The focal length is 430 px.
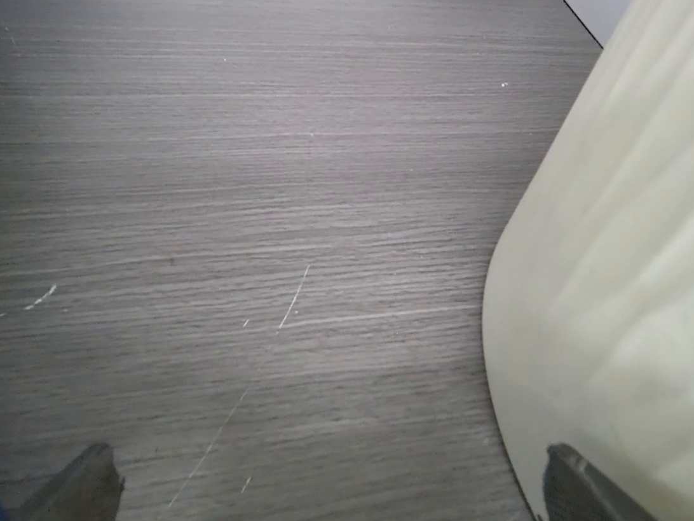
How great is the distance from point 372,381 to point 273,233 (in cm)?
7.2

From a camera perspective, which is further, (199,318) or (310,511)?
(199,318)

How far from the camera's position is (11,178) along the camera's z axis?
184 mm

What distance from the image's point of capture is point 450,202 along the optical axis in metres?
0.210

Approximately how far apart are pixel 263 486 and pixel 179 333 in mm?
58

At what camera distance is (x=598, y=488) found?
7.8cm

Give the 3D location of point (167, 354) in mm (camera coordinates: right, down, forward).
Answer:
(-64, 30, 155)

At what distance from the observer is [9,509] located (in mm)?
128

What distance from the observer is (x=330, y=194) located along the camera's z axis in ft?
0.662

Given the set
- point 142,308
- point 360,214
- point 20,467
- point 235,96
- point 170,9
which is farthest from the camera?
point 170,9

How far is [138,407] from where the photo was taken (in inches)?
5.72

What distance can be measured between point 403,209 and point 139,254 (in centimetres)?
11.7

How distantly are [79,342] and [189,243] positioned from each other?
0.167 feet

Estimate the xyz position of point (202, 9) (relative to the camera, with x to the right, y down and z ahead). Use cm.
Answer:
(-9.8, -15.9, 27.4)

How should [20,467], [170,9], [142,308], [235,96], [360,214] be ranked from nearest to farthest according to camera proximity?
[20,467], [142,308], [360,214], [235,96], [170,9]

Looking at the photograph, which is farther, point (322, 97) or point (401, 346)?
point (322, 97)

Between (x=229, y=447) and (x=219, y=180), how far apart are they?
10.9 cm

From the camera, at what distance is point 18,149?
0.631ft

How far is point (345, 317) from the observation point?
171 mm

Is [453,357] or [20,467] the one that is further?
[453,357]

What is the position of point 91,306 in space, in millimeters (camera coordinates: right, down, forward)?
(-95, 15, 160)

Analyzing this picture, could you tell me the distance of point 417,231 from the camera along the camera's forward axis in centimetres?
19.8

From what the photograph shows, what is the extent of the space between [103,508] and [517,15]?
37.9 centimetres
